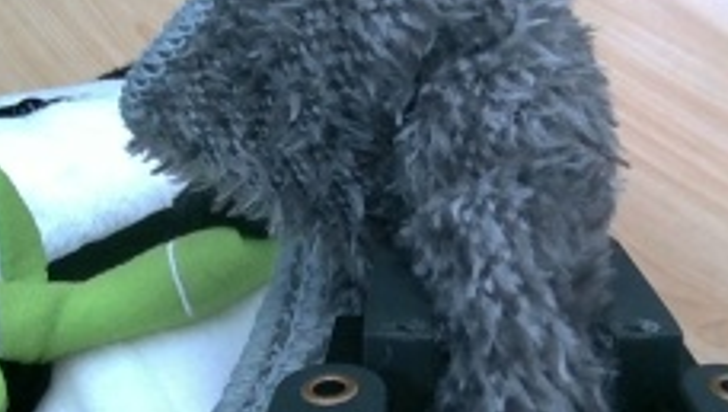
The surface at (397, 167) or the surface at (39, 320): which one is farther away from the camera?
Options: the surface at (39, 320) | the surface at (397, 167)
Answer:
the surface at (39, 320)
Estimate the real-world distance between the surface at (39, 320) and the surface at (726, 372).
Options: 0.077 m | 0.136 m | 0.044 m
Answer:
0.136 m
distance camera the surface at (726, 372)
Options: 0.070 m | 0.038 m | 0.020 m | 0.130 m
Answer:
0.070 m
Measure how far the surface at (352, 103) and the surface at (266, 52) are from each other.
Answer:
0.014 m
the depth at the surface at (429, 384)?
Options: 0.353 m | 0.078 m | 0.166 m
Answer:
0.078 m
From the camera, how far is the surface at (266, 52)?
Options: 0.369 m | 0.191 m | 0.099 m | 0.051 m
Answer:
0.099 m
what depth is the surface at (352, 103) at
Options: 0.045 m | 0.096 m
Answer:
0.096 m
